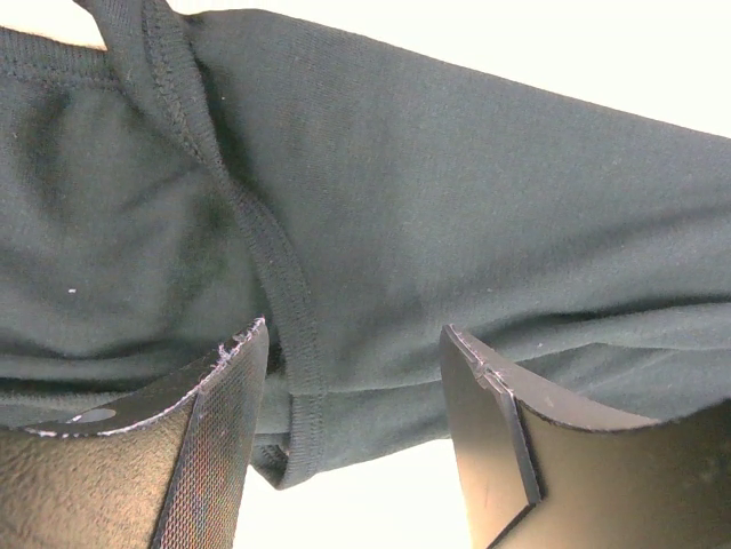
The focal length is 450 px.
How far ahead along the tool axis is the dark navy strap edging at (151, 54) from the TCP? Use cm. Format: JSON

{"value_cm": 6.7}

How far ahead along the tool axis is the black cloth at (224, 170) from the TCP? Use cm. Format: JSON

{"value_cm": 4.5}

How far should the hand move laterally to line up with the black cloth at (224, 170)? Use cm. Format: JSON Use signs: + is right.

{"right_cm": -4.5}

